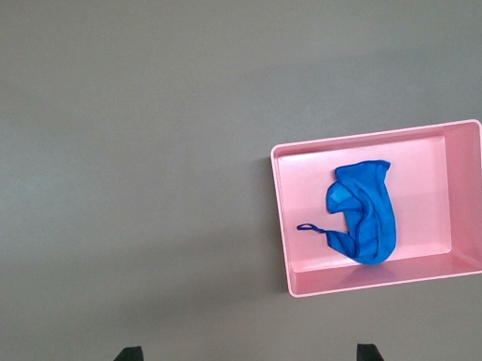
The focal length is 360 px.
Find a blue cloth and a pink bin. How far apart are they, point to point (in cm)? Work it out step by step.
Blue cloth: pixel (358, 193), depth ~ 62.8 cm
Pink bin: pixel (434, 178), depth ~ 64.3 cm
Difference across the image ~ 14.4 cm
Depth difference = 64.3 - 62.8 = 1.5 cm
Total distance = sqrt(difference across the image**2 + depth difference**2) = sqrt(14.4**2 + 1.5**2) = 14.5 cm
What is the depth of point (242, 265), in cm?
67.0
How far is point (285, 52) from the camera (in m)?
0.615
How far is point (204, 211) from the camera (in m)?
0.656
